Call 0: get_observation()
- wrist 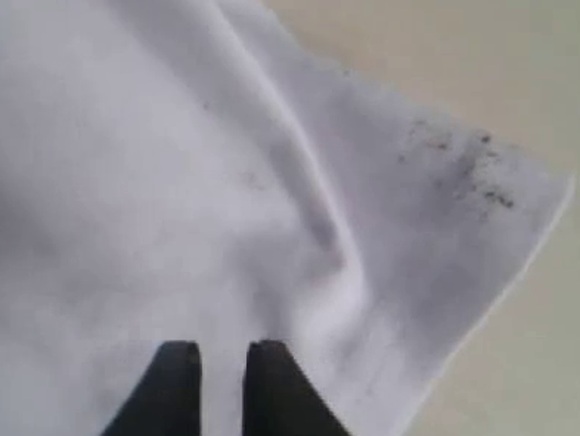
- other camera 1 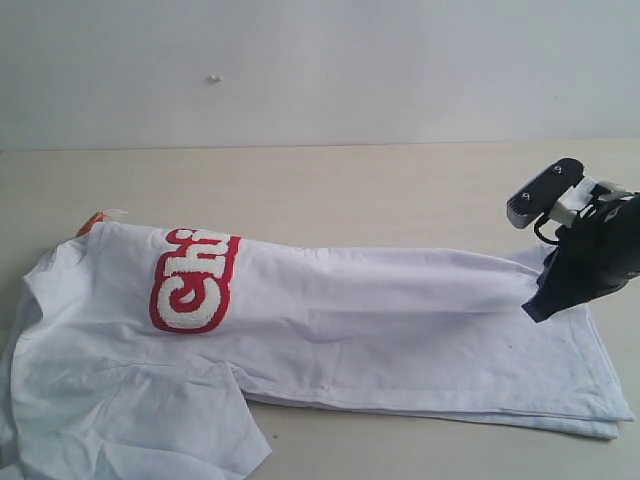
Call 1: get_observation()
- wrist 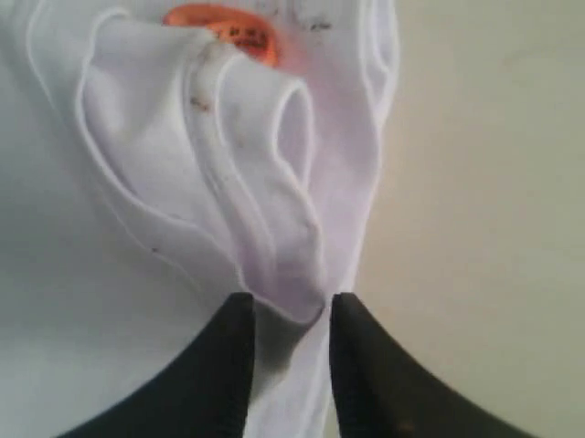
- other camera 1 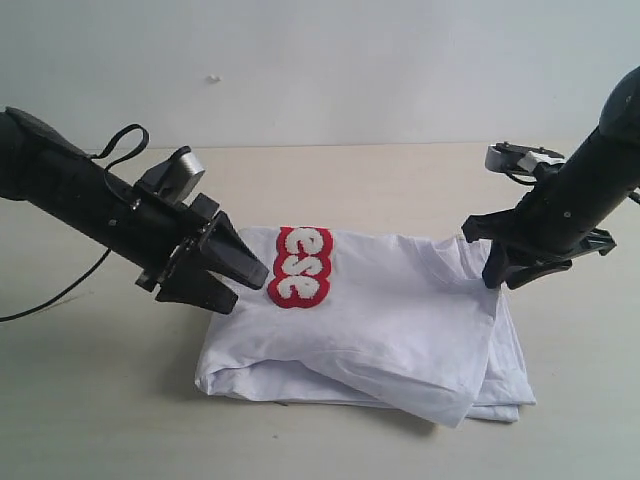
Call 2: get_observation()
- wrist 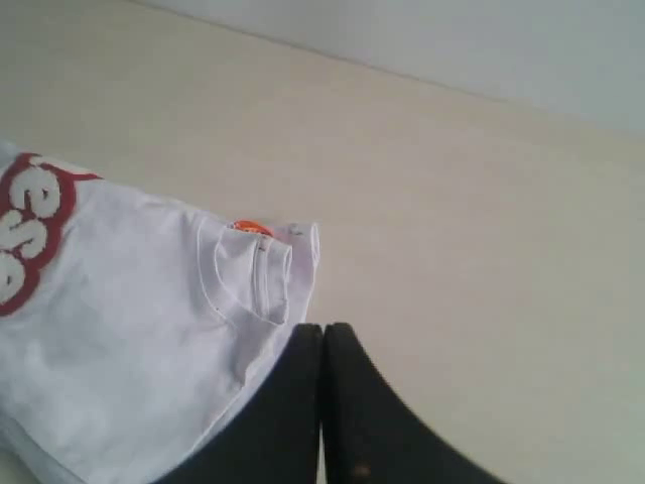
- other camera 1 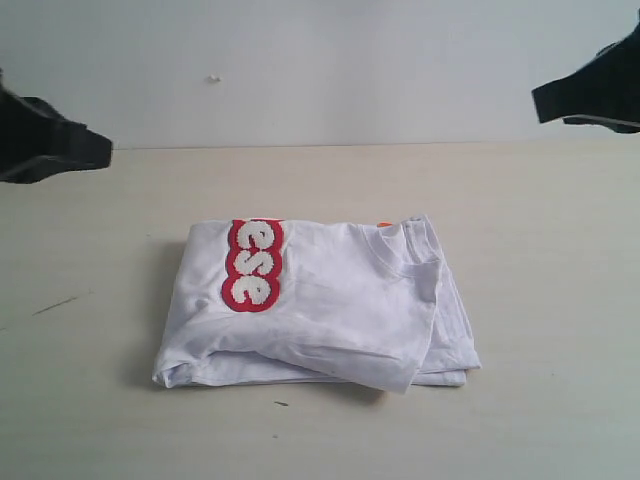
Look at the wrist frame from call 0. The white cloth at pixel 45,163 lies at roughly 15 centimeters from the camera.
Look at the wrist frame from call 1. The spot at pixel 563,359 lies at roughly 13 centimeters from the camera.
